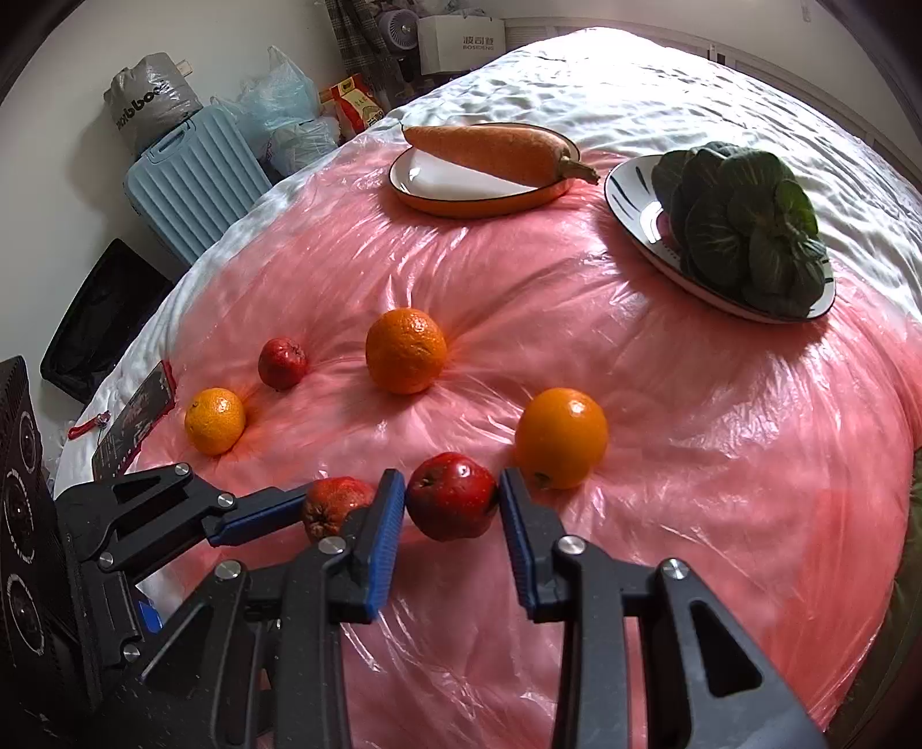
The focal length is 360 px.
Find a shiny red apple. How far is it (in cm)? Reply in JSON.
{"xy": [452, 503], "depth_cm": 11.0}
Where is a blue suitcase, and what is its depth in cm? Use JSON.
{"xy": [190, 179], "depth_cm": 82.9}
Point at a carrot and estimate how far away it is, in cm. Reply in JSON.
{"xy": [490, 151], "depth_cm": 23.7}
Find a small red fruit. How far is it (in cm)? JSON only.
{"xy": [282, 363], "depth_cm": 19.4}
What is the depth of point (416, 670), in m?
0.102
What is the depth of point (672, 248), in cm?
18.3
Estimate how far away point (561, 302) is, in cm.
18.0
